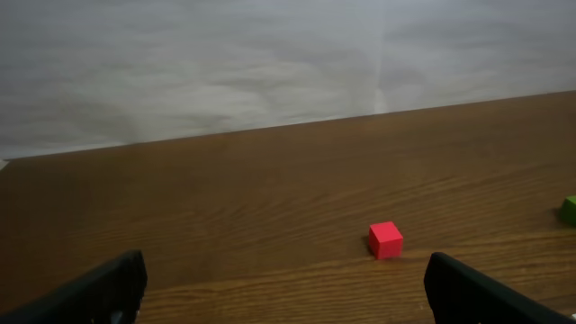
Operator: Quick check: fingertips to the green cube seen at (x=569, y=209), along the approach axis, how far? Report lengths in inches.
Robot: 9 inches more.
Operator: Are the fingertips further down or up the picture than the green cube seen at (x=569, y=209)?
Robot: The fingertips are further down in the picture.
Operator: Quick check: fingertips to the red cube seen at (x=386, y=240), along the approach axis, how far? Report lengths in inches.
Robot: 7 inches more.
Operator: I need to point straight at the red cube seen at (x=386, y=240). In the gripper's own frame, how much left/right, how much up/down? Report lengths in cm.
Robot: To line the gripper up with the red cube seen at (x=386, y=240) in its own frame, it should move 10 centimeters to the right and 13 centimeters down.
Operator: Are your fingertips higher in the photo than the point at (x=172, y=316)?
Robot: Yes.
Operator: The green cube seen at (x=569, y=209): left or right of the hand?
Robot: That's right.
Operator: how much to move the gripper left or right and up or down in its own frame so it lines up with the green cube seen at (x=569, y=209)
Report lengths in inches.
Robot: Move the gripper 12 inches to the right and 5 inches down.
